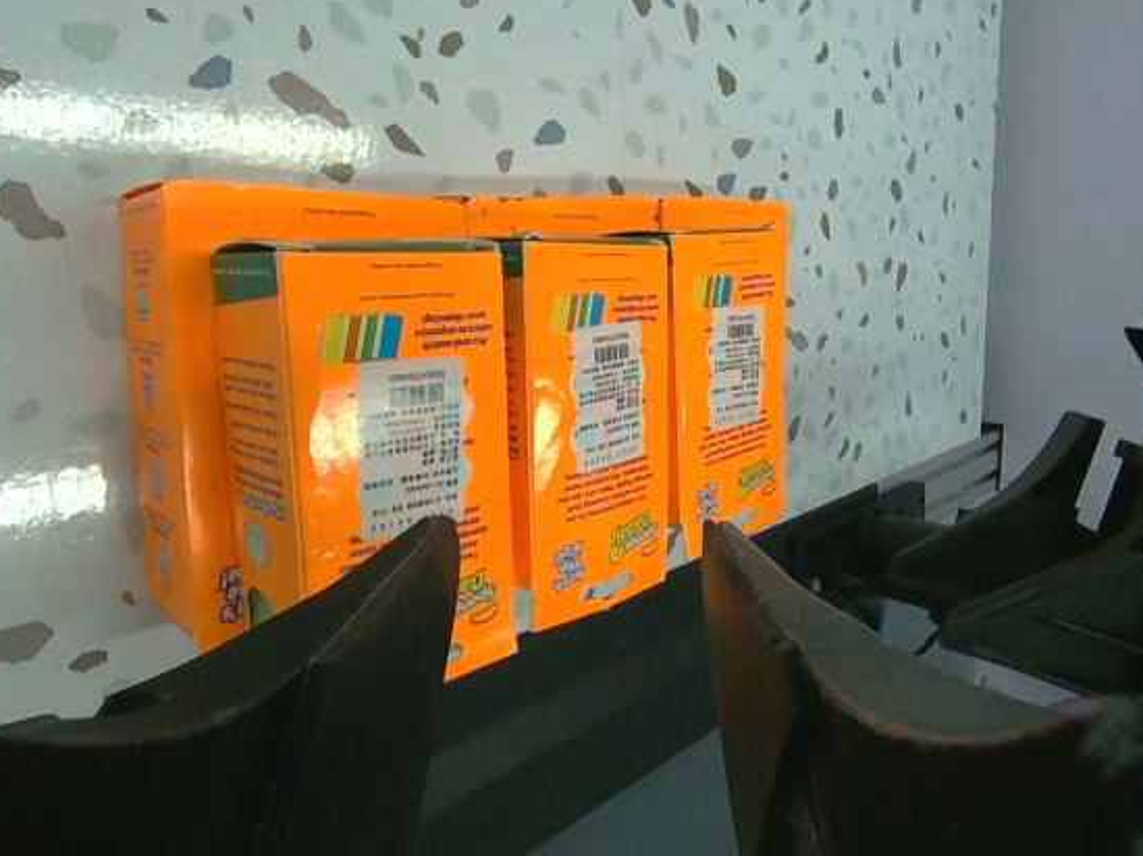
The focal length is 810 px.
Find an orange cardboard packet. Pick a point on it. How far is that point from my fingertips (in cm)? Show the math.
Where the fingertips would meet: pixel (577, 531), depth ≈ 14.8 cm
Orange cardboard packet: pixel (589, 302), depth ≈ 27.1 cm
Ahead = object depth − fingertip depth = 27.1 − 14.8 = 12.3 cm
Right of the fingertips ≈ -0.3 cm
Down from the fingertips ≈ -5.6 cm
Straight-line distance = √(ahead² + right² + down²) = √(12.3² + (-0.3)² + (-5.6)²) = 13.5 cm
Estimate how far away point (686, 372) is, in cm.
31.6
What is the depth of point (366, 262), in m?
0.213
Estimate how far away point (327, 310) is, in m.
0.208
